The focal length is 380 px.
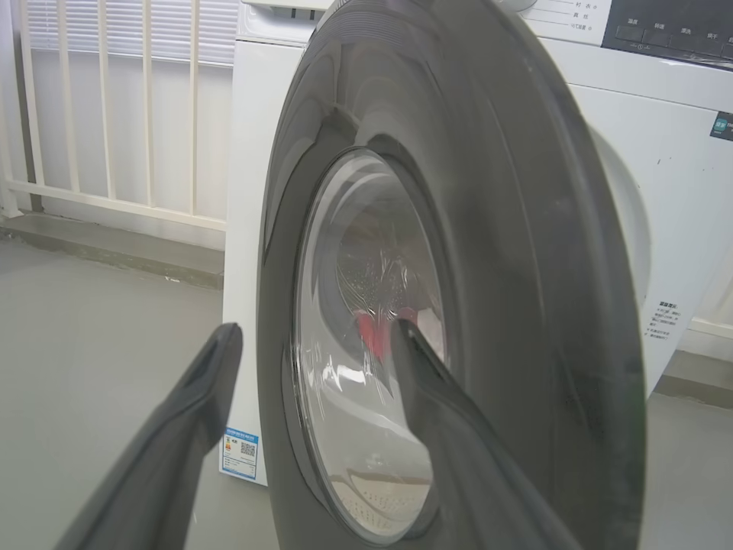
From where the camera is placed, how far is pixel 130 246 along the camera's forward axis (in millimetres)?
1343

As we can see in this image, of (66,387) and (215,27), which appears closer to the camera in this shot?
(66,387)

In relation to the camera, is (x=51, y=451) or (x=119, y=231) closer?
(x=51, y=451)

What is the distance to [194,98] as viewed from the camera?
1.082 meters

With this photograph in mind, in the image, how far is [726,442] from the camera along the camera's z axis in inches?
41.21

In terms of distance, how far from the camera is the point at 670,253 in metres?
0.437

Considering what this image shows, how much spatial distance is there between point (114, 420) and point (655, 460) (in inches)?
48.58

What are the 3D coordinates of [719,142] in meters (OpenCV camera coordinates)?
(0.364, -0.137, 0.397)

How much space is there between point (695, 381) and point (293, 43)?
150.5 centimetres

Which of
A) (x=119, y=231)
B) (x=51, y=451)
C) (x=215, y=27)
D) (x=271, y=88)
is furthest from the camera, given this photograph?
(x=119, y=231)

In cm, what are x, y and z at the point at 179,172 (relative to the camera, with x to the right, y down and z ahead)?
(-64.6, -35.6, 121.1)

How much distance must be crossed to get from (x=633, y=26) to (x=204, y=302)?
4.018 ft

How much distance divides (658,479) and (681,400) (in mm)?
449

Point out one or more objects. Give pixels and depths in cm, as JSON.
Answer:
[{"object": "white railing", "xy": [106, 115], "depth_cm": 113.1}]

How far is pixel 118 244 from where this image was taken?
133.6cm

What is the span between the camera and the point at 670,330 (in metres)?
0.465

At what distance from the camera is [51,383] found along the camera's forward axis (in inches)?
30.34

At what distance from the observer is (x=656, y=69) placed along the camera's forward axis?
384mm
